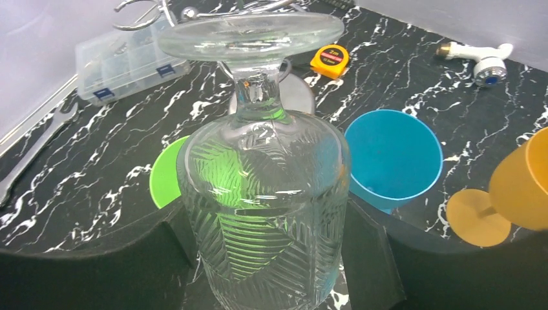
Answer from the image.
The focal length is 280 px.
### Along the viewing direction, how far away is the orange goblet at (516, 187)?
approximately 9.3 inches

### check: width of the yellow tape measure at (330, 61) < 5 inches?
yes

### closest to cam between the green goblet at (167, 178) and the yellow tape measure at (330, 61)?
the green goblet

